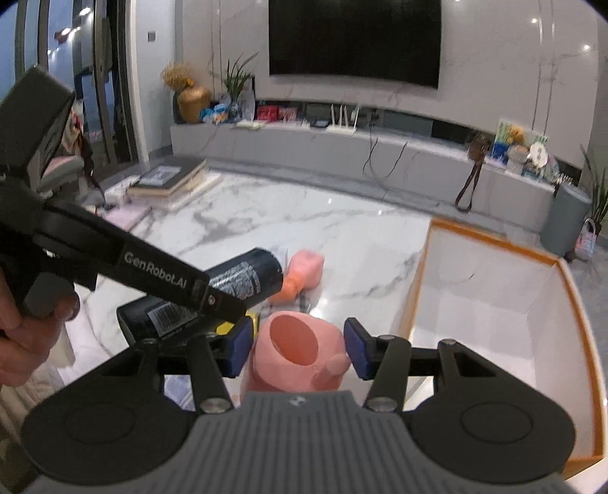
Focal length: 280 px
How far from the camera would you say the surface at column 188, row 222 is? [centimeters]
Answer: I'd estimate 51.0 centimetres.
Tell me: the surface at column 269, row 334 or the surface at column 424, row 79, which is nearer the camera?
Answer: The surface at column 269, row 334 is nearer the lens.
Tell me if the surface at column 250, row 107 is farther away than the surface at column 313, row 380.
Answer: Yes
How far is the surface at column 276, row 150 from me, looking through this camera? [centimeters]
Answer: Somewhere near 159.9 centimetres.
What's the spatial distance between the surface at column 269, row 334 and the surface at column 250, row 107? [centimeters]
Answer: approx 185.4 centimetres
